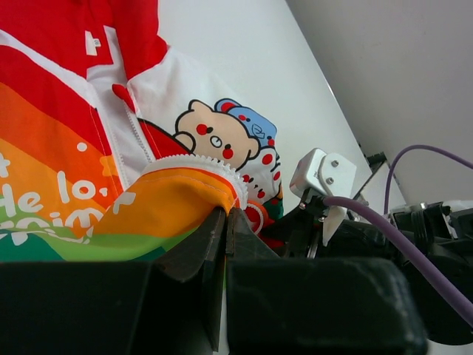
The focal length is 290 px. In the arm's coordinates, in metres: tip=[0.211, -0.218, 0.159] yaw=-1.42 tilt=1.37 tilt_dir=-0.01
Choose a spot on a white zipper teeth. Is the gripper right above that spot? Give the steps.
White zipper teeth: at (209, 164)
Where the gripper would land: (124, 254)
Offset right in the picture ≈ -0.013 m, ignoring height (the point only appears right of the landing spot because of the viewpoint)
Offset up in the picture ≈ 0.024 m
Picture right, in the arm's axes = (cos(yaw), sin(yaw)) = (cos(-1.42), sin(-1.42)) = (0.150, -0.989)
Picture up, in the arm's axes = (-sin(yaw), cos(yaw)) = (0.989, 0.150)
Move = offset right * picture right + offset up * picture up = -0.013 * (0.150, -0.989) + 0.024 * (0.989, 0.150) = (0.022, 0.016) m
New position = tip + move = (0.211, -0.218) + (0.022, 0.016) = (0.233, -0.202) m
Length of the move = sqrt(0.022^2 + 0.016^2) = 0.027 m
Lined up (within 0.02 m)? 0.027 >= 0.02, so no
